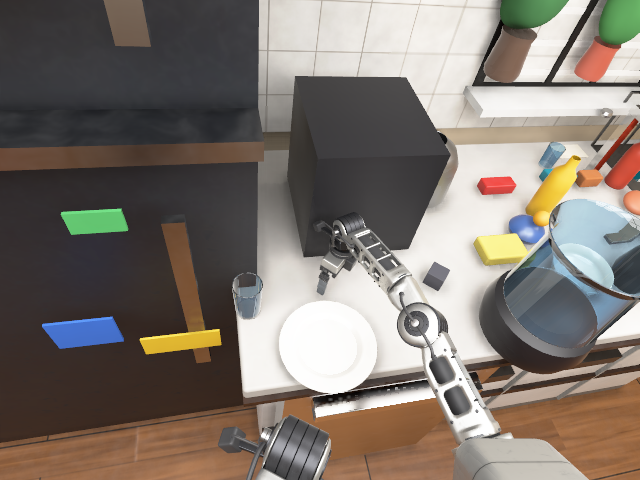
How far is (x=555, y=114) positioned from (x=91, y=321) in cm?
159.5

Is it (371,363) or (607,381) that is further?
(607,381)

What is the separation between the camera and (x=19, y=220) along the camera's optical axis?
0.803m

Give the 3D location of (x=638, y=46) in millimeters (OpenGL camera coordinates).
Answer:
(1156, 702, -1537)

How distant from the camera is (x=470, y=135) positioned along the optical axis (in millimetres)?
1761

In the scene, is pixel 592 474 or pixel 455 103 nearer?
pixel 455 103

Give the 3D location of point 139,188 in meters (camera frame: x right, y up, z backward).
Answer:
(-0.341, 0.097, -0.799)

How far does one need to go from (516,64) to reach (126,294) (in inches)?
52.71

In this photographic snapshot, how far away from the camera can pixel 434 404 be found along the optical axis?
1.345 meters

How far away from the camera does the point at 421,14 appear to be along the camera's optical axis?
129.2 cm

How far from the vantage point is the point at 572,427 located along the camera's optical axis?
1.936 m

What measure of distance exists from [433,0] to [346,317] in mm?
971

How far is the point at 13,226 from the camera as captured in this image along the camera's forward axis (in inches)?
31.97

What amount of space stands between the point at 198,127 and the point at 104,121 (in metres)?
0.139

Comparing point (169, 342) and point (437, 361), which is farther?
point (169, 342)

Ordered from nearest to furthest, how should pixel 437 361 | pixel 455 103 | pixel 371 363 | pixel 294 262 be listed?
pixel 437 361
pixel 371 363
pixel 294 262
pixel 455 103

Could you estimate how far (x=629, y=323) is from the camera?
119.2 centimetres

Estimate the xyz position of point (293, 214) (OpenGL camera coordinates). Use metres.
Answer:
(-0.082, 0.079, -1.305)

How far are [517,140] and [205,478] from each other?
188.7cm

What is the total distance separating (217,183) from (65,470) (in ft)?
4.799

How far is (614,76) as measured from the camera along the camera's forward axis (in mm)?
1626

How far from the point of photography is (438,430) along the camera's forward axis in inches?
73.09

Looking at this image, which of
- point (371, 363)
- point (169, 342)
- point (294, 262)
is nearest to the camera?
point (371, 363)
